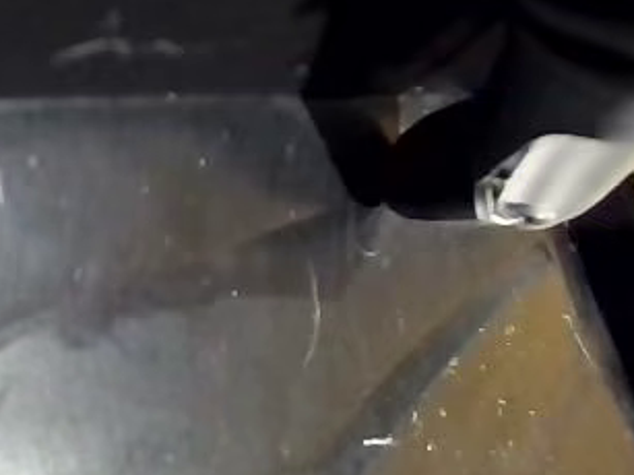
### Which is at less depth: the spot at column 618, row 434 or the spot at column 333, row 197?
the spot at column 333, row 197

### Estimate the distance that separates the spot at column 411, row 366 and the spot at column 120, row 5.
3.0 in

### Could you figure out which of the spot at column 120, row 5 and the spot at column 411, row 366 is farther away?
the spot at column 411, row 366

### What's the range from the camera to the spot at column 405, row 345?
4.5 in

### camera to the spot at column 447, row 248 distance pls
4.5 in

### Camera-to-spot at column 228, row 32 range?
4.0 in

